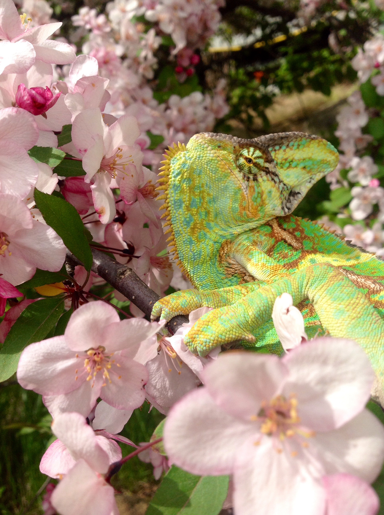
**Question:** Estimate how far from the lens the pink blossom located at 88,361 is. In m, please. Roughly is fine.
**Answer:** Approx. 0.19 metres.

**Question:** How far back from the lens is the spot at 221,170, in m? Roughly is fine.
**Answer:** Approx. 0.23 metres.

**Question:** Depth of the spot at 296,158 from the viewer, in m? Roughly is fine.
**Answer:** Approx. 0.24 metres.

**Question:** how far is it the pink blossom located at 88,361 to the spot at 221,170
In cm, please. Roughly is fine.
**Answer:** Approx. 8 centimetres.

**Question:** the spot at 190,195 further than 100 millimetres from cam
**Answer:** Yep.

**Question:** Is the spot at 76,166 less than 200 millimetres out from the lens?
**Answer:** Nope.

